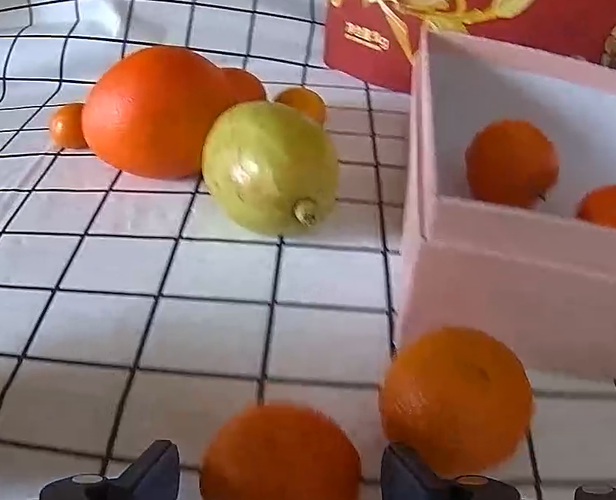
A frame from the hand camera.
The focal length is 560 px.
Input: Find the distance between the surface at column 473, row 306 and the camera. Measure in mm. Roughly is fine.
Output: 196 mm
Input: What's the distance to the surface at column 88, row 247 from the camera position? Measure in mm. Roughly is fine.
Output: 255 mm
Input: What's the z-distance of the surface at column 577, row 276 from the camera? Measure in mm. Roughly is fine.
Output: 179 mm
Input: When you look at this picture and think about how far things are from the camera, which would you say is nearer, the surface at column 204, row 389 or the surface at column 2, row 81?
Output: the surface at column 204, row 389
